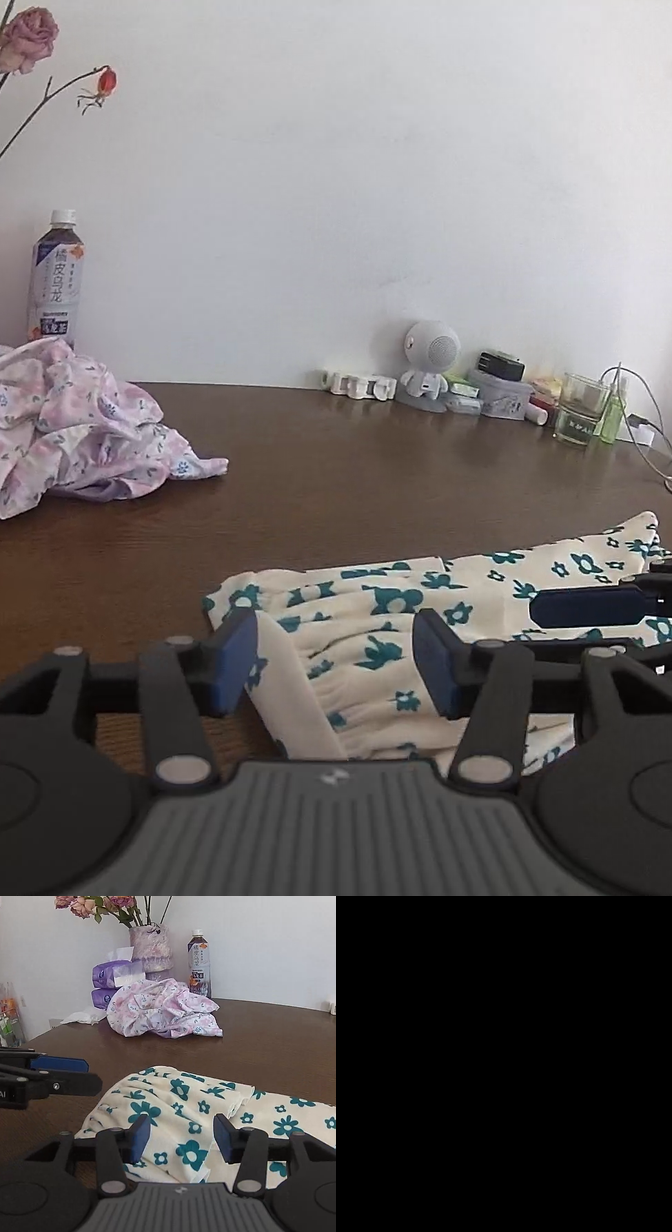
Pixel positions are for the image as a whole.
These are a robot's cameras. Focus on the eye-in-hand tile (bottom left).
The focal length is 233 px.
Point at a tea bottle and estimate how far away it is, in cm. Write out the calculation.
Pixel: (199, 965)
Endpoints: (188, 964), (210, 963)
Apparent size = √((210 − 188)² + (964 − 963)²) = 22 px
Real size ≈ 6.1 cm
Depth = focal length × real size / apparent size = 233 × 6.1 / 22 = 64.6 cm
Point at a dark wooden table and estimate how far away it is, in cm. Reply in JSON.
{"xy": [291, 1045], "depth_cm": 38.2}
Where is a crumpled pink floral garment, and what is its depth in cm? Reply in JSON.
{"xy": [163, 1012], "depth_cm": 43.2}
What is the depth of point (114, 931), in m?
0.779
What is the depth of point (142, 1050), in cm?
40.2
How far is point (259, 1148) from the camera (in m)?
0.079
